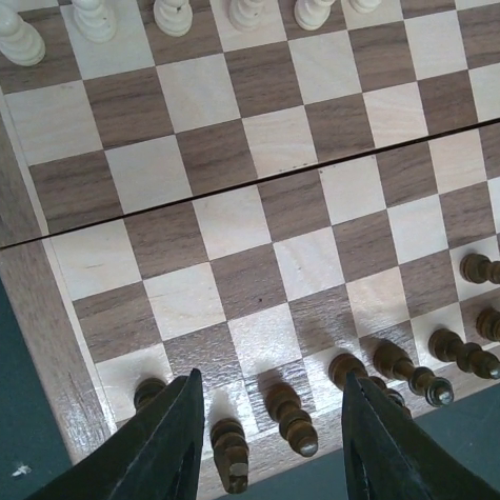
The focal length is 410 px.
**Need the left-right offset of the pale chessmen at column 21, row 44 wrt the fingertips. Answer in a sentence.**
The left-right offset of the pale chessmen at column 21, row 44 with respect to the end effector is 97 millimetres left.

**How far past the fingertips, in the pointing direction, is the dark pawn at column 446, row 346? Answer in a sentence.**
The axial distance from the jaws to the dark pawn at column 446, row 346 is 100 millimetres.

**is the board at column 145, row 120 left of the jaws
(Y/N)**
Y

**fingertips to the board at column 145, row 120, forward component along the approach axis only? Answer in a sentence.**
Along where the gripper points, the separation between its tips and the board at column 145, row 120 is 113 millimetres.

